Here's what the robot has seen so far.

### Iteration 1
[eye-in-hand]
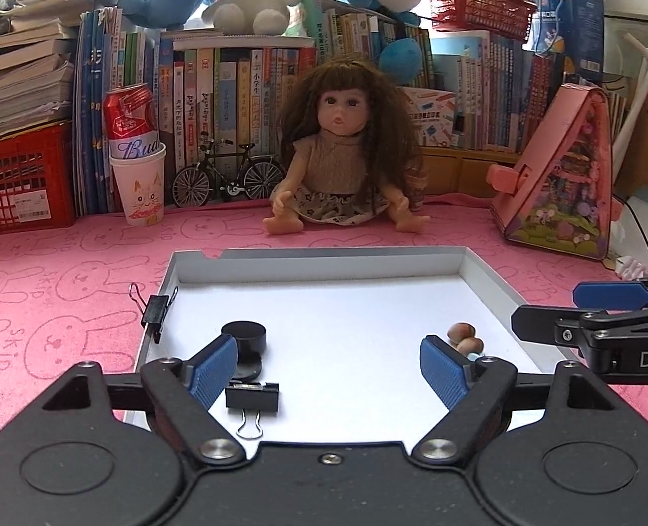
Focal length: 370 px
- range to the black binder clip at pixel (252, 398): 21.5 centimeters.
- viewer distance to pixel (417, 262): 37.6 centimeters.
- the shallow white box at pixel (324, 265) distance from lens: 35.7 centimeters.

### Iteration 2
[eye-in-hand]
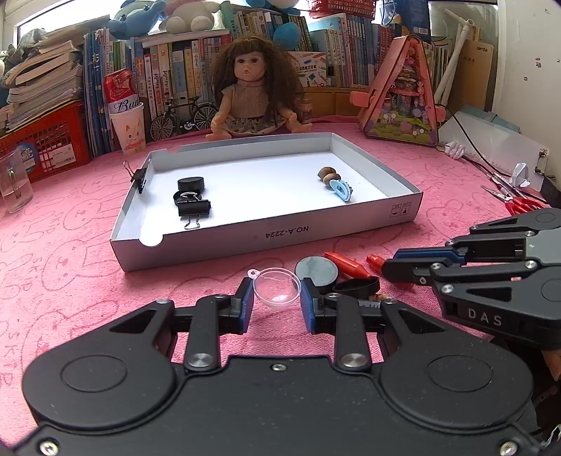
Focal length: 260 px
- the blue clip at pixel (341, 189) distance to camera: 30.0 centimeters.
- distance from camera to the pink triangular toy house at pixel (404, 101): 48.1 centimeters.
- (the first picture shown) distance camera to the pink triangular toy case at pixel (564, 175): 43.5 centimeters.

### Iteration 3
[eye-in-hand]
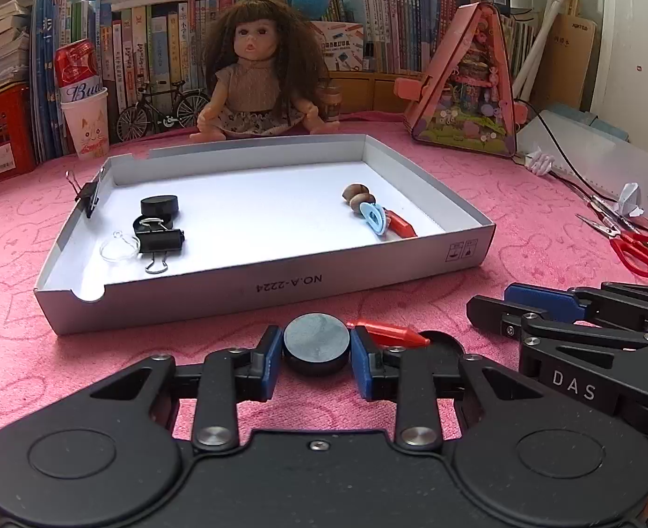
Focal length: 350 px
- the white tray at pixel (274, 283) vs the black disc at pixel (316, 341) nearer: The black disc.
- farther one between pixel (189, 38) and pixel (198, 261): Pixel (189, 38).

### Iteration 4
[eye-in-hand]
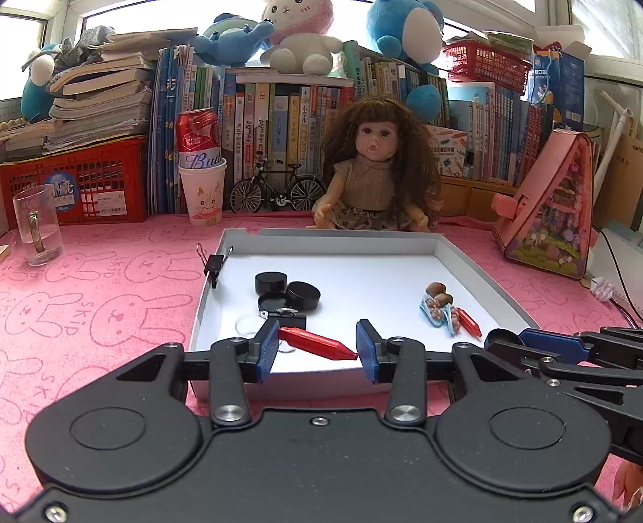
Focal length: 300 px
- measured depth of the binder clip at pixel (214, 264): 27.8 centimeters.
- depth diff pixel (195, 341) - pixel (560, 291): -15.9 centimeters.
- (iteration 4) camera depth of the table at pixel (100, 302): 25.1 centimeters.
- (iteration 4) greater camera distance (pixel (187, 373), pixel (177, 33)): Pixel (177, 33).
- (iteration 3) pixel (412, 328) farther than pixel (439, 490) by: 15.1 centimeters.
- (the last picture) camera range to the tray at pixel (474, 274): 33.1 centimeters.
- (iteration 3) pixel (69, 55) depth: 31.3 centimeters.
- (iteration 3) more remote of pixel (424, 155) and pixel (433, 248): Pixel (424, 155).
